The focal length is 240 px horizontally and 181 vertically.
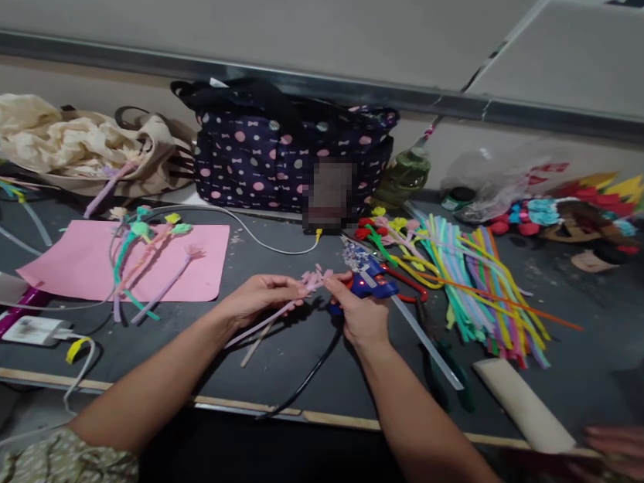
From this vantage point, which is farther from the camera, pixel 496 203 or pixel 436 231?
pixel 496 203

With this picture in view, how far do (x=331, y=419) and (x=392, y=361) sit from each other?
5.07 inches

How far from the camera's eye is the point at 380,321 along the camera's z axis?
298mm

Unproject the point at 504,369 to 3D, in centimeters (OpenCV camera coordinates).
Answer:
(24.6, 23.3, 36.1)

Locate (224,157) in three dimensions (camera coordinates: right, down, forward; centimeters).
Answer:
(-17.8, -20.2, 43.2)

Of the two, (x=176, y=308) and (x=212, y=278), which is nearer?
(x=176, y=308)

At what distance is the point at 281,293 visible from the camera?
1.033ft

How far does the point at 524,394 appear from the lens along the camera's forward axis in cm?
34.4

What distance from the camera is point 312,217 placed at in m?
0.496

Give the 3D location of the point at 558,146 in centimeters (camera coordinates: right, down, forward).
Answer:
(44.1, -23.7, 54.7)

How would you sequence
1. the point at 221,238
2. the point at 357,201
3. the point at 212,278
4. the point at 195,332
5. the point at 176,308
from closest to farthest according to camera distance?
1. the point at 195,332
2. the point at 176,308
3. the point at 212,278
4. the point at 221,238
5. the point at 357,201

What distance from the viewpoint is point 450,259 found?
506 mm

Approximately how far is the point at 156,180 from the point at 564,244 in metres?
0.950

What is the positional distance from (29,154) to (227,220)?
1.141 ft

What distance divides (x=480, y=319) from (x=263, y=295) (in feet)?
1.145

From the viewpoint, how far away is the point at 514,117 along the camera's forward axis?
51.0 centimetres

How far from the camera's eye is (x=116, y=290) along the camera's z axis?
0.337m

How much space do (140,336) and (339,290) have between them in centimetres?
29.8

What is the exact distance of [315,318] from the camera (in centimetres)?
37.7

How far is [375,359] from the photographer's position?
0.289m

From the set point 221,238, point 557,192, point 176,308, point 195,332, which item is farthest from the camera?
point 557,192

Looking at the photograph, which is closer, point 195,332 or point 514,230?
point 195,332

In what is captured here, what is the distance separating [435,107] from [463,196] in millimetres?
290
